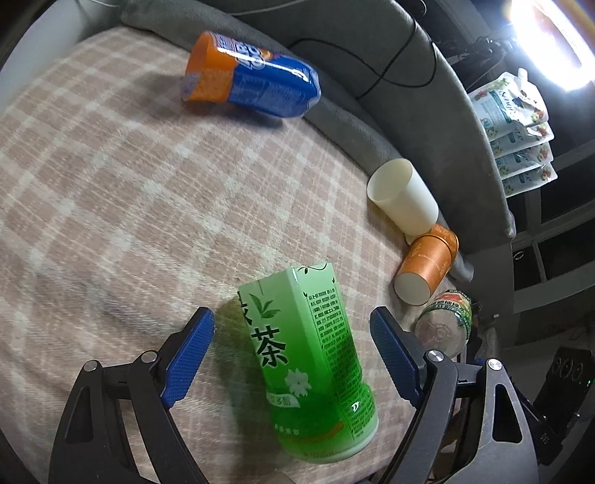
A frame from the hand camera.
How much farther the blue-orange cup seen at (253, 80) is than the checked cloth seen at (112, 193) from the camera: 3.8 centimeters.
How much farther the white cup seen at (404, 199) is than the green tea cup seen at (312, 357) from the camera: 14.8 centimeters.
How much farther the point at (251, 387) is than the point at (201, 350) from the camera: 3.3 centimeters.
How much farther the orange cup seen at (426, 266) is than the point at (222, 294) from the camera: 10.3 centimeters.
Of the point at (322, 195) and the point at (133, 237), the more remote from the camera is the point at (322, 195).
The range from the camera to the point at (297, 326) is 10.3 centimeters.
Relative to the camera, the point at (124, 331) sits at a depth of 9.3 centimeters.
